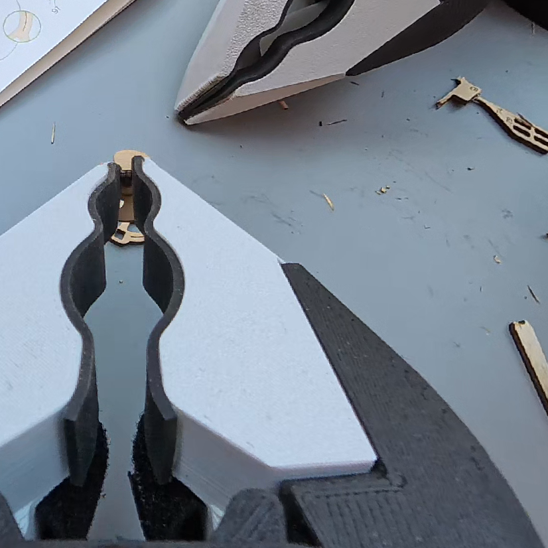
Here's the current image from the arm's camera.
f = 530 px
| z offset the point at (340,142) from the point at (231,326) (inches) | 6 |
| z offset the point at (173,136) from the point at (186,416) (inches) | 6 |
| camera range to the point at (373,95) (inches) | 11 |
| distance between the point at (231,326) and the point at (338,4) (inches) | 7 |
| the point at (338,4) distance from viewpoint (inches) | 8 |
